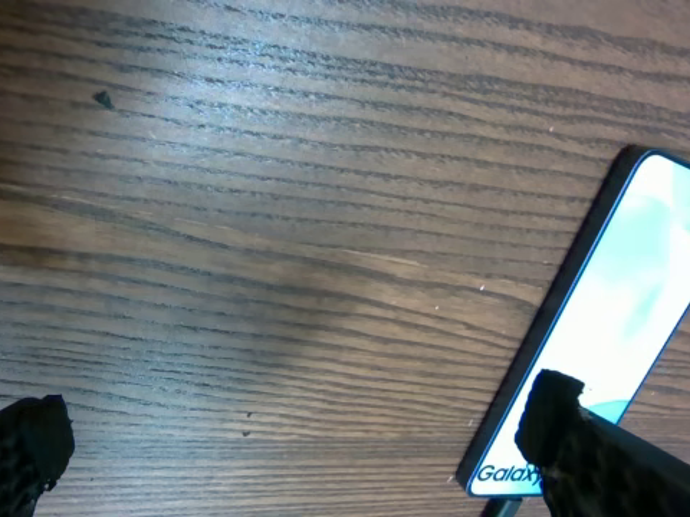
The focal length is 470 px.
delta to the phone near <660, 224> (gripper frame) (millimetres; use signs: + is left and up and forward) = (-146, 7, 94)
